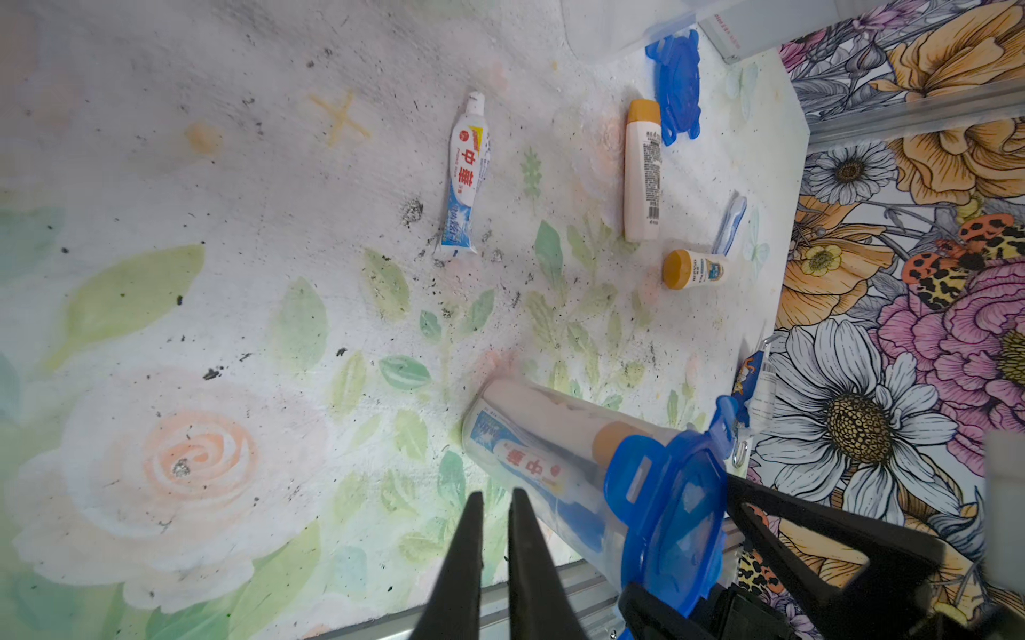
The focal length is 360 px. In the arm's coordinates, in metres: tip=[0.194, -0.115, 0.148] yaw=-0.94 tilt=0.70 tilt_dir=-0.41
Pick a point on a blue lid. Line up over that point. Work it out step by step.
Blue lid: at (670, 501)
Going straight down, the gripper lands at: (355, 373)
Offset right in the picture ≈ 0.096 m
Offset up in the picture ≈ -0.038 m
Picture right, in the arm's axes = (cos(yaw), sin(yaw)) = (cos(-0.94), sin(-0.94)) = (0.590, -0.808)
Picture up, in the arm's axes = (-sin(yaw), cos(yaw)) = (0.808, 0.590)
Move = offset right * picture right + offset up * picture up = 0.096 * (0.590, -0.808) + (-0.038) * (0.808, 0.590) = (0.026, -0.100) m
Target = tip + move = (0.194, -0.115) + (0.026, -0.100) = (0.220, -0.215) m
Distance to move = sqrt(0.026^2 + (-0.100)^2) = 0.103 m
Already lined up (within 0.02 m)? 0.103 >= 0.02, so no
